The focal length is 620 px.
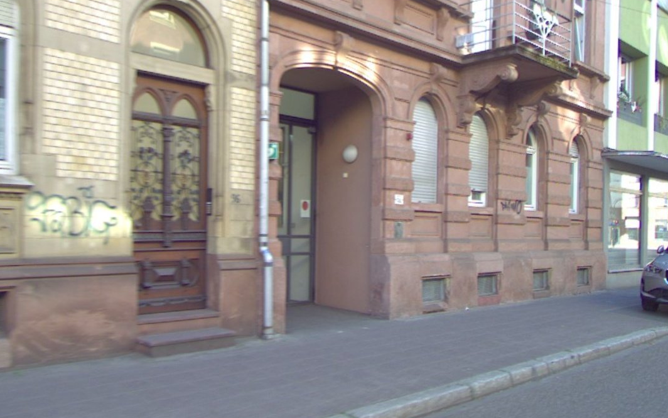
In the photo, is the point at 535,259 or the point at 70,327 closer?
the point at 70,327

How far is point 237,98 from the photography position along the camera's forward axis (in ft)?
26.0

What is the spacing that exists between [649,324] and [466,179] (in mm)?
3685

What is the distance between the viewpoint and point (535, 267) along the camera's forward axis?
1370cm

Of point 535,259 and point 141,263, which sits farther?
point 535,259

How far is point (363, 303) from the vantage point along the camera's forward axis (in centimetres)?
1058

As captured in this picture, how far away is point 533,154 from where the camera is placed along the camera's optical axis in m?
13.9

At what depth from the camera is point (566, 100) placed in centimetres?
1505

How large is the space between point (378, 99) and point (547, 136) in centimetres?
642

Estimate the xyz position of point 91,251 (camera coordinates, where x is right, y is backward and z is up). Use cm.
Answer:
(-259, -637, -44)

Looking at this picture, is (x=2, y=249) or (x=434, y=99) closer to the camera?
(x=2, y=249)

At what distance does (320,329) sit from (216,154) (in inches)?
106

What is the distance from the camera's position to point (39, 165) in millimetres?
5961

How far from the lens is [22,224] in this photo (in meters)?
5.85

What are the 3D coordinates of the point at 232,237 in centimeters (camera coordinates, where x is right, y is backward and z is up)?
(-129, -782, -34)

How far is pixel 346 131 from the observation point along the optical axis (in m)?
10.9

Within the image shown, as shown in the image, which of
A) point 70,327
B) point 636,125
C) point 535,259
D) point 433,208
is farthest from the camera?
point 636,125

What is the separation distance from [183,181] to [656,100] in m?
18.1

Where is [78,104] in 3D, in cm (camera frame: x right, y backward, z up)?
(-267, -628, 106)

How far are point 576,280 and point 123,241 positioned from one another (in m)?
11.6

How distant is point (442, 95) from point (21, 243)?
7.83 metres

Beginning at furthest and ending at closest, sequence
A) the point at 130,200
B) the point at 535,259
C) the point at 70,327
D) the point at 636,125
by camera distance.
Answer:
the point at 636,125
the point at 535,259
the point at 130,200
the point at 70,327

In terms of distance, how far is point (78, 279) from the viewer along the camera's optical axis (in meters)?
6.13
